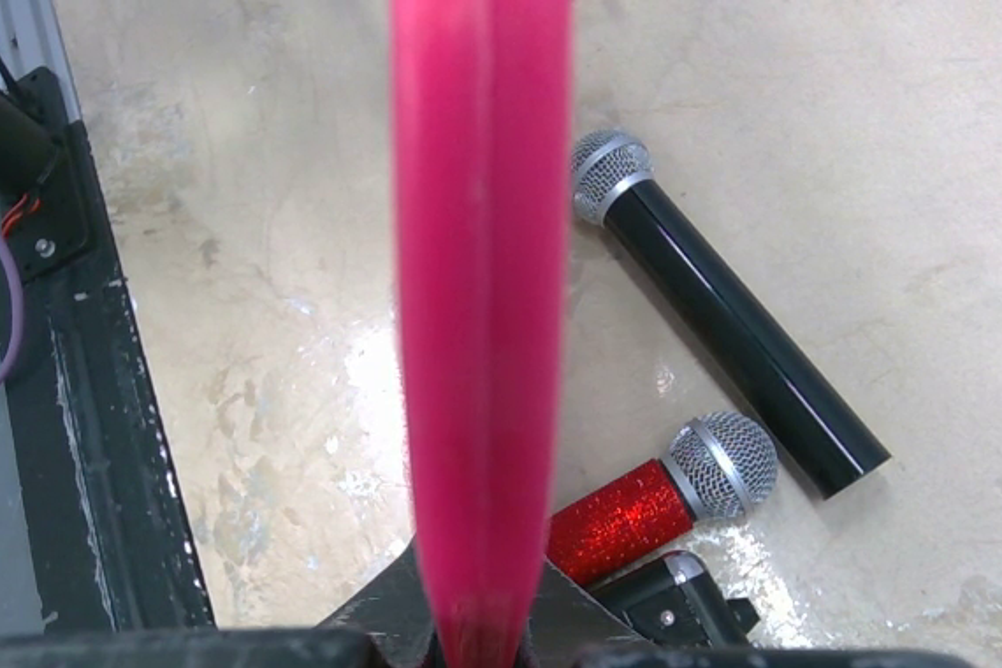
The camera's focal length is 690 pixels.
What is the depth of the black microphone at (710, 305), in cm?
35.1
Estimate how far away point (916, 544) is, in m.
0.319
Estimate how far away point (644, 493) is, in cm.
32.3
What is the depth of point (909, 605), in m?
0.313
